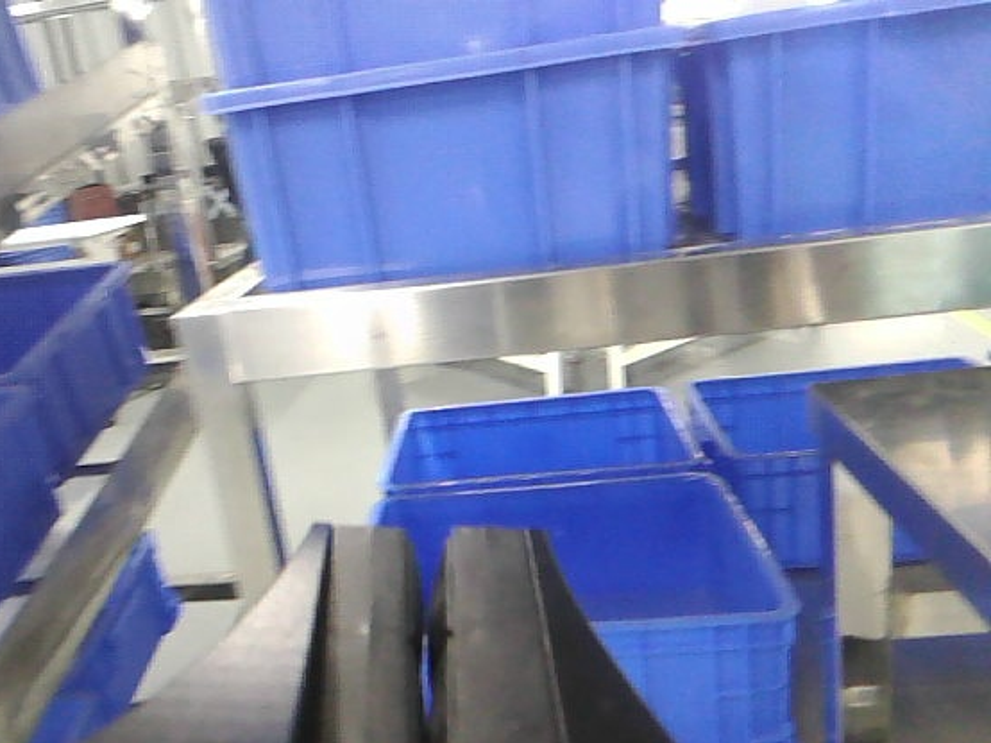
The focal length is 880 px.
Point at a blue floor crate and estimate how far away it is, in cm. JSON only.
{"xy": [519, 160], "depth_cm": 65.3}
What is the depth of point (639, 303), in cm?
63.4
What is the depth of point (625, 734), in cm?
7.5
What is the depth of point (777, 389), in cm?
137.3
